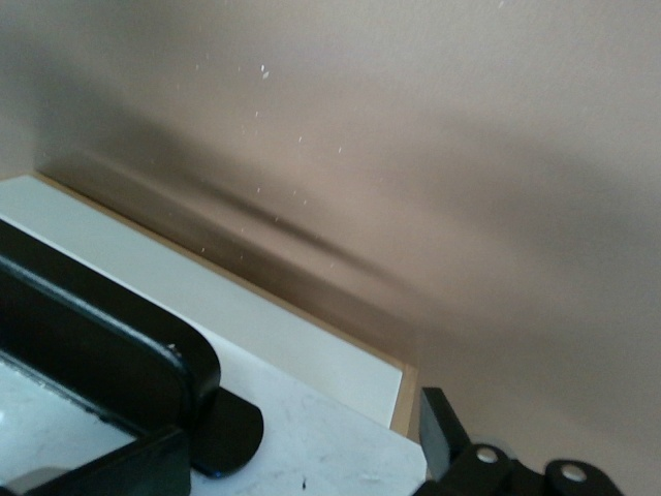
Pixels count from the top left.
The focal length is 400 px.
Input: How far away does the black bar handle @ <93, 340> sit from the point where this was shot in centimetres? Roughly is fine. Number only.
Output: 15
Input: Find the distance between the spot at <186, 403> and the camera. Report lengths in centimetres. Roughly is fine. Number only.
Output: 14
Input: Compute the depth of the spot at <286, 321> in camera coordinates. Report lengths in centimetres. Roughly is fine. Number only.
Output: 27
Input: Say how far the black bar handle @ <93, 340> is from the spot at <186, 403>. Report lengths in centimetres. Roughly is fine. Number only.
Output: 4
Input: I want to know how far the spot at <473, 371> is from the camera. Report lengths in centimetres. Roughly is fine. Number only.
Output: 27
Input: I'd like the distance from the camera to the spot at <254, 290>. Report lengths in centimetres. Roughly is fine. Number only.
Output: 29
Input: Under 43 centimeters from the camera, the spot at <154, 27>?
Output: Yes
